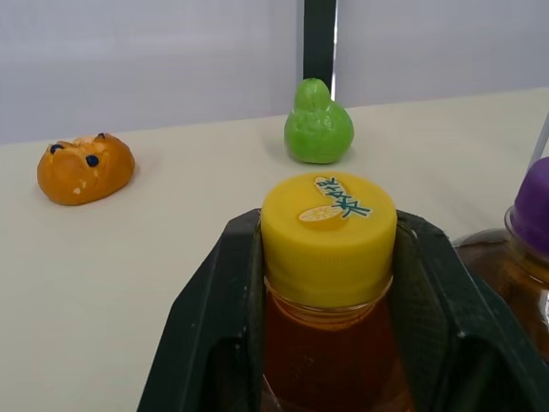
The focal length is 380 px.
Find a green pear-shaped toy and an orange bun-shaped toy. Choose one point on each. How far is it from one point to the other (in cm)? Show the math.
Green pear-shaped toy: at (317, 123), depth ≈ 38.3 cm
Orange bun-shaped toy: at (86, 167), depth ≈ 33.2 cm
Gap in the image plane ≈ 21.5 cm
Depth gap = 38.3 - 33.2 = 5.1 cm
Total distance = √(gap in the image plane² + depth gap²) = √(21.5² + 5.1²) = 22.1 cm
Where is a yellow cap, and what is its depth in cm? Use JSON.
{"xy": [329, 233], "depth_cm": 7.7}
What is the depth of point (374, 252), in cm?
7.6
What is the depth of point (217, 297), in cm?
6.4
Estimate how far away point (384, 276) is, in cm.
8.1
